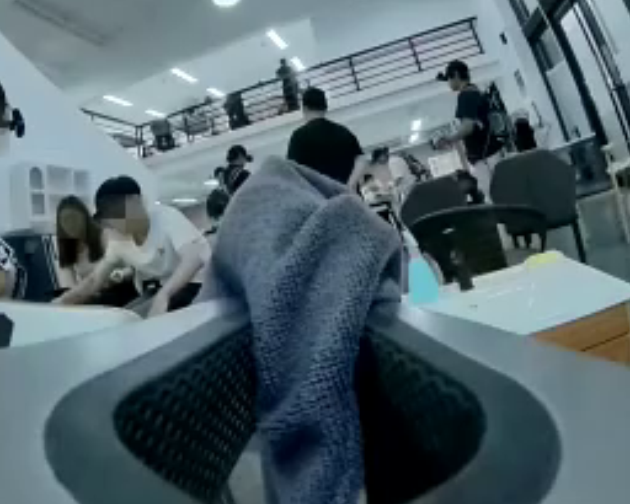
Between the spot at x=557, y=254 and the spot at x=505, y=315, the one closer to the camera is the spot at x=505, y=315.
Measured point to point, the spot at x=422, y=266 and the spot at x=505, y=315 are 31.1 cm apart.
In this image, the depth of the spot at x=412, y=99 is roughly 594.9 cm.
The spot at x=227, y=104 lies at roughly 669.6 cm from the camera.
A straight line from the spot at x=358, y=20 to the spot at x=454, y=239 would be 661.1 cm long.
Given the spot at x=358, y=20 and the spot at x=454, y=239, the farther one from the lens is the spot at x=358, y=20.
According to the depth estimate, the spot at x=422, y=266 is 108.5 cm from the camera.
